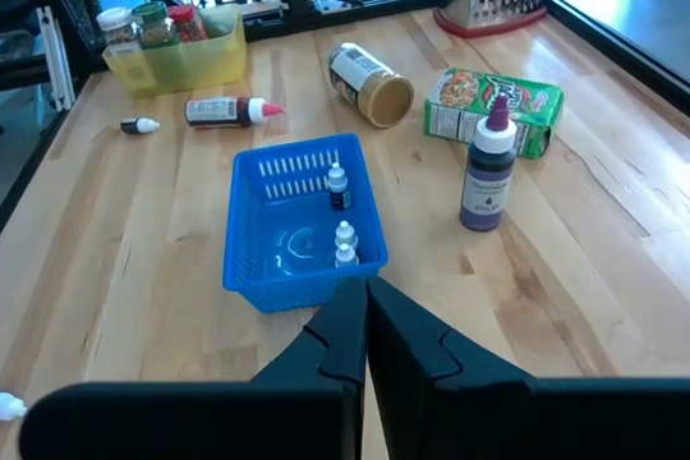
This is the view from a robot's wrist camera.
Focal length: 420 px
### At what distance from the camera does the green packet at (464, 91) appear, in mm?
427 mm

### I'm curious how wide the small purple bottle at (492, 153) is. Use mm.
32 mm

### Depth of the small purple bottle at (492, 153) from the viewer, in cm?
29.8 cm

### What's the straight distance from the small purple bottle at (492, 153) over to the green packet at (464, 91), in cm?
15.6 cm

